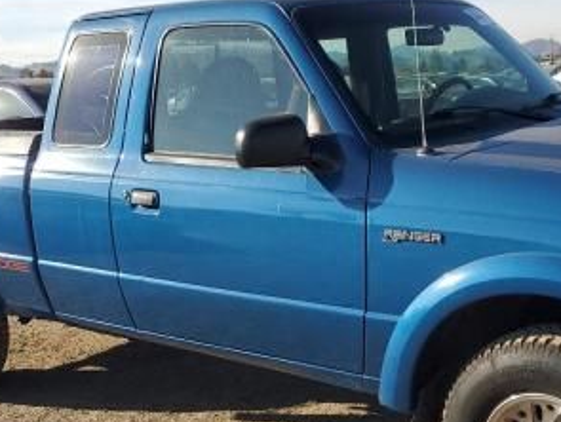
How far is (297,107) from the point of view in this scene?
3687 millimetres

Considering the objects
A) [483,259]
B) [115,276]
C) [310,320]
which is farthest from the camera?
[115,276]

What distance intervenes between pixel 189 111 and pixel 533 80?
1521 mm

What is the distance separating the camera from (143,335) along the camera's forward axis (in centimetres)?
434

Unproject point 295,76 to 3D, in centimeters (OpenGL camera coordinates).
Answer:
(6, 51, -370)

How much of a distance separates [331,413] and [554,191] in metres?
2.11

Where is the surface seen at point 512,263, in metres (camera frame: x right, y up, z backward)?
(0.72, -0.16, -2.92)

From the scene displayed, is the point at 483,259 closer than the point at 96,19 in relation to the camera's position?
Yes

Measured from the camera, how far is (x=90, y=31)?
15.1ft

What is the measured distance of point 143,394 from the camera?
5.22 m

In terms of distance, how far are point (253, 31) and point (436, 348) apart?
147 cm

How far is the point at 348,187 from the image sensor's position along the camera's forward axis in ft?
11.1

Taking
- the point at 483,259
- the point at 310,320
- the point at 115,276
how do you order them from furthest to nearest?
the point at 115,276 > the point at 310,320 > the point at 483,259

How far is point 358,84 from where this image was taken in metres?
3.70

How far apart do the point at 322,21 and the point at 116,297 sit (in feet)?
4.95

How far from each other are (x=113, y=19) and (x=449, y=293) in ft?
7.34

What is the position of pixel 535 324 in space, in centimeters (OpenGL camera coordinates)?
(84, -37, -311)

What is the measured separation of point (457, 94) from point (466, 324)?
3.46 ft

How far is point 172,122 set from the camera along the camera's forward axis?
162 inches

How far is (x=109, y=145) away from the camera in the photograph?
430cm

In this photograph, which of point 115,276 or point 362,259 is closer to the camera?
point 362,259

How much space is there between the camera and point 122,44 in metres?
4.39

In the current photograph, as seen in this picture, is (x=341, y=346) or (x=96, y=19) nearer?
(x=341, y=346)
